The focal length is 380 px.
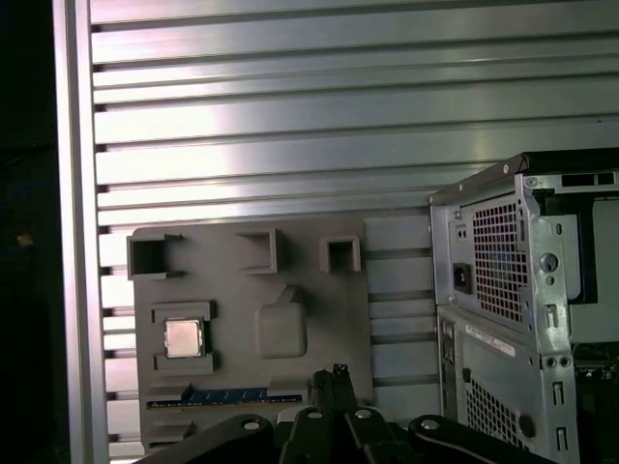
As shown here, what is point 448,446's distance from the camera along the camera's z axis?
9.5cm

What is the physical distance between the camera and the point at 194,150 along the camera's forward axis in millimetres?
371

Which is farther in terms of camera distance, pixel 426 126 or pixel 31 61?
pixel 31 61

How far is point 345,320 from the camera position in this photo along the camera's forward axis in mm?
358

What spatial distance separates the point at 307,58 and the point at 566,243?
0.938 ft

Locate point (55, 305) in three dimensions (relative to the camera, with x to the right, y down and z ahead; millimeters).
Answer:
(-827, 226, 1231)

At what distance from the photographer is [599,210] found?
7.99 inches

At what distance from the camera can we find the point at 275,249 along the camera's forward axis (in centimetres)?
32.0

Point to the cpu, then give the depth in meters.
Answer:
[182, 336], 0.344 meters

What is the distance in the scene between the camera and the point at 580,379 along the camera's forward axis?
0.337 m

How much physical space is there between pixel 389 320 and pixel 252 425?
0.900 feet

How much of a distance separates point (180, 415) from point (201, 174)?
8.97 inches

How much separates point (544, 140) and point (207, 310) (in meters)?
0.358

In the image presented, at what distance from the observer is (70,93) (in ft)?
1.228

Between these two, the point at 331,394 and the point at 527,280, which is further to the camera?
the point at 527,280

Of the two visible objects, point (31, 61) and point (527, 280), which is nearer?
point (527, 280)

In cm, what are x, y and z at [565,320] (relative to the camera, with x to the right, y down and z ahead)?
(12.8, 4.2, 19.0)

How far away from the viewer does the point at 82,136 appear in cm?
37.2
